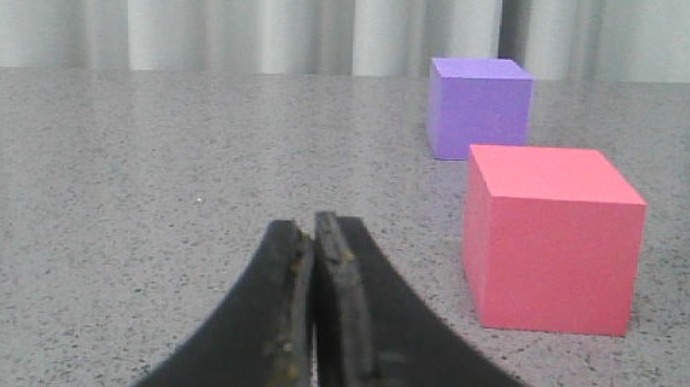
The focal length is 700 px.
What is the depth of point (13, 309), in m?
0.30
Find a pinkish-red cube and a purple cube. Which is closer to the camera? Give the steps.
Pinkish-red cube: at (555, 219), depth ≈ 27.9 cm
Purple cube: at (478, 103), depth ≈ 47.2 cm
Compare the depths: 27.9 < 47.2
Closer: pinkish-red cube
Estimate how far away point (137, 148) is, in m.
0.50
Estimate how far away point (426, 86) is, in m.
0.68
